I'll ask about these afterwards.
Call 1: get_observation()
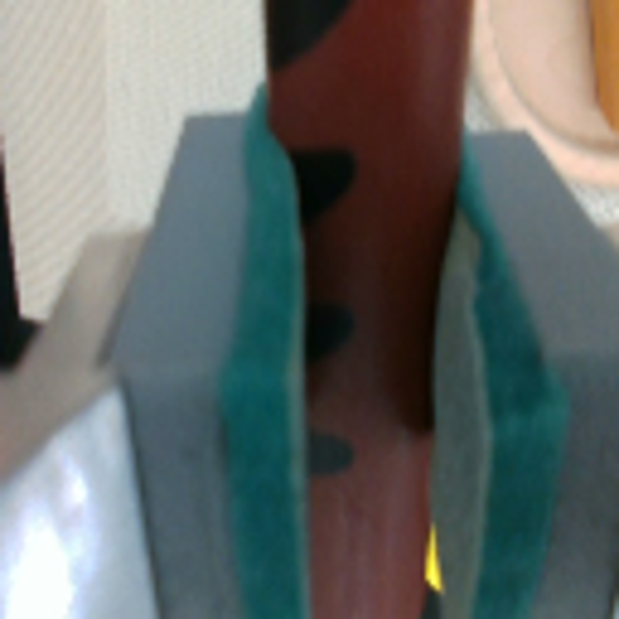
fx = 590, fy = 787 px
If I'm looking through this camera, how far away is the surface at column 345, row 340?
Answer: ~7.4cm
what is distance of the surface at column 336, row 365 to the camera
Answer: ~7.5cm
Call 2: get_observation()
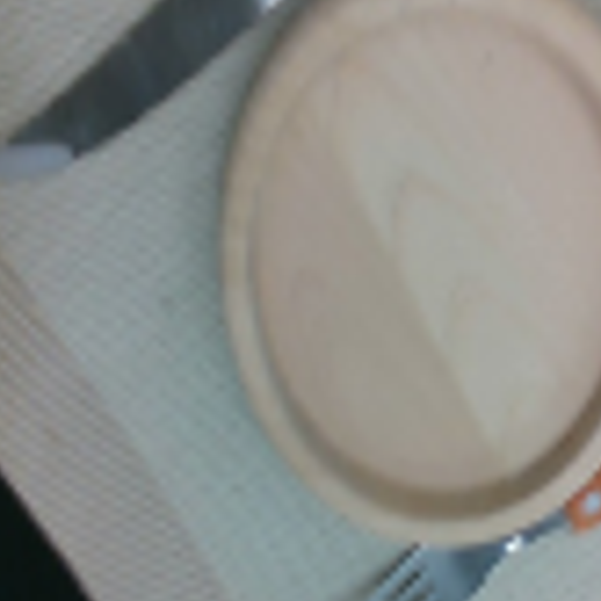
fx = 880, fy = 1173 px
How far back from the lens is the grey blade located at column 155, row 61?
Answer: ~24.5cm
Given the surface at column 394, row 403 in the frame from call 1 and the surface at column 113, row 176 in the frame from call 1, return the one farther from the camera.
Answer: The surface at column 113, row 176 in the frame from call 1
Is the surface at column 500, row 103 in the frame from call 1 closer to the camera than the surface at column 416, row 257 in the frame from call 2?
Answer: Yes
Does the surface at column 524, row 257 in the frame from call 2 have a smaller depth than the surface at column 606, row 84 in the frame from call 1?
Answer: No
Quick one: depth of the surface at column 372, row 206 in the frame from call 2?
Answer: ~24.6cm
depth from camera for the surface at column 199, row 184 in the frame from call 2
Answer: ~25.8cm
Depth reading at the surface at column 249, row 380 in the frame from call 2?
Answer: ~25.6cm
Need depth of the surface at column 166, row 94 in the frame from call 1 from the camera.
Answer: ~21.6cm
